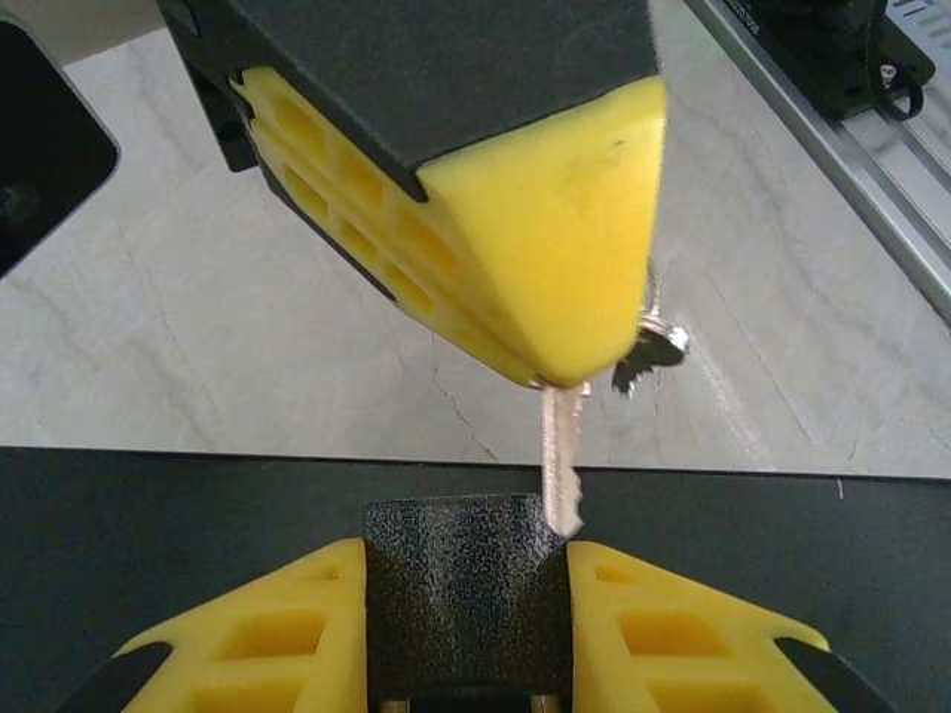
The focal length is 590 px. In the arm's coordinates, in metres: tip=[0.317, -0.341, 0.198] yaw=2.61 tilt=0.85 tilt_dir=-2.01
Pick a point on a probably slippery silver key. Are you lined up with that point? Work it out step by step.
Probably slippery silver key: at (559, 464)
Spot straight below the gripper: (471, 579)
Offset right in the picture ≈ 0.014 m
Offset up in the picture ≈ 0.015 m
Picture right, in the arm's axes = (cos(yaw), sin(yaw)) = (cos(2.61), sin(2.61)) = (-0.862, 0.507)
Picture up, in the arm's axes = (-sin(yaw), cos(yaw)) = (-0.507, -0.862)
Move = offset right × picture right + offset up × picture up = 0.014 × (-0.862, 0.507) + 0.015 × (-0.507, -0.862) = (-0.020, -0.006) m
Goal = tip + move = (0.317, -0.341) + (-0.020, -0.006) = (0.297, -0.347) m
Distance to move = √((-0.020)² + (-0.006)²) = 0.021 m
Lined up (within 0.02 m)? 0.021 ≥ 0.02, so no
